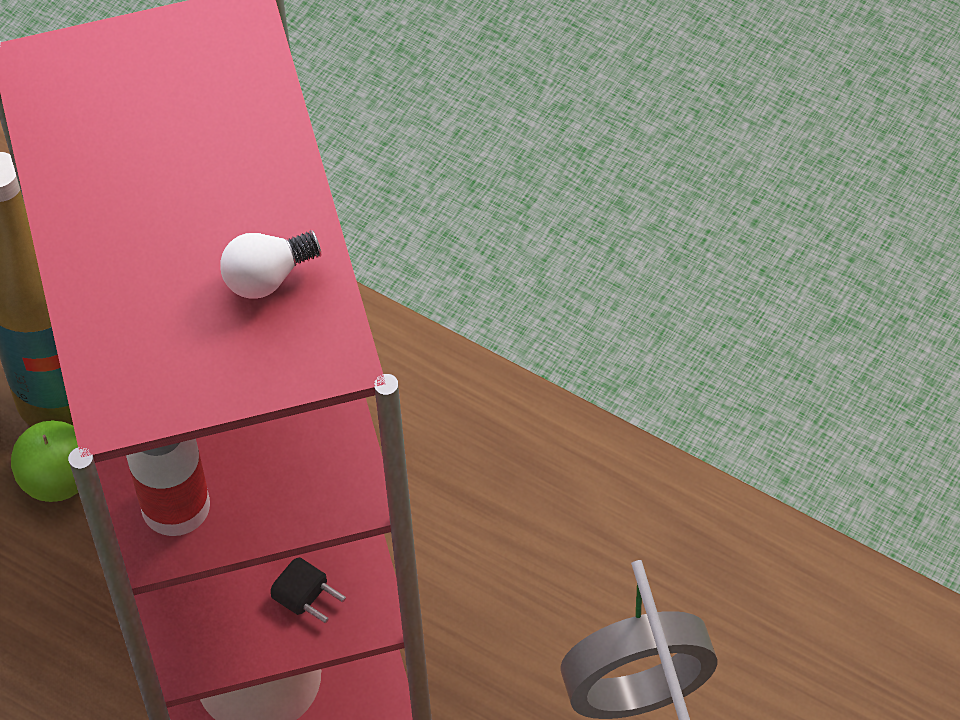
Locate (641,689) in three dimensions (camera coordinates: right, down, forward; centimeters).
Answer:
(10.5, 21.4, 185.0)

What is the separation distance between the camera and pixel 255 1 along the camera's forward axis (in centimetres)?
174.6

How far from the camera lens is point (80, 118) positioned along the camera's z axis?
1.70 metres

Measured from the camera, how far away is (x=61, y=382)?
6.955ft

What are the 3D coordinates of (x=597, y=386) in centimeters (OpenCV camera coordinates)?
(12.4, 2.8, 299.2)

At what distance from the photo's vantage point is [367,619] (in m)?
1.90

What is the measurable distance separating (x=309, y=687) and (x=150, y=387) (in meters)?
0.48

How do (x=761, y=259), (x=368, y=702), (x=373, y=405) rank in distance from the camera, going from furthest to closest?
(x=761, y=259), (x=373, y=405), (x=368, y=702)

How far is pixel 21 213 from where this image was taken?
1973 millimetres

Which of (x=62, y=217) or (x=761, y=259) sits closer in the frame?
(x=62, y=217)

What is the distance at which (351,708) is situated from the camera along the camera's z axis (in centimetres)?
204.9

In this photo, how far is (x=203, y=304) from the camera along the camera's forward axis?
64.32 inches

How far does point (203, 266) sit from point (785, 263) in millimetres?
1500

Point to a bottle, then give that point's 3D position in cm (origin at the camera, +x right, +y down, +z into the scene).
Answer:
[171,487], at (-18.4, 7.6, 169.4)

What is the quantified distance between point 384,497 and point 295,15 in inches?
62.22

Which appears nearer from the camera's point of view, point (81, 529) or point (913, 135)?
point (81, 529)

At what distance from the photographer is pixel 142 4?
128.69 inches

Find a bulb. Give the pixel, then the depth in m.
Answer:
(264, 261), 1.607 m

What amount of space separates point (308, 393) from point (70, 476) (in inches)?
22.00
